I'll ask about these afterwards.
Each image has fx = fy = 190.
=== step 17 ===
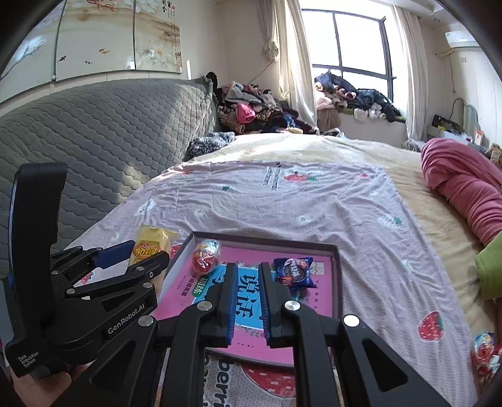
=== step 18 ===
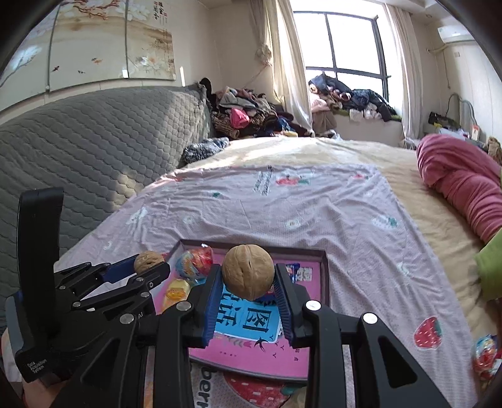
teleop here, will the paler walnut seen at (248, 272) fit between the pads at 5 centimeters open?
yes
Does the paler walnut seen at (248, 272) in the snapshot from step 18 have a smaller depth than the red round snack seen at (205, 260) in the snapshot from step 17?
yes
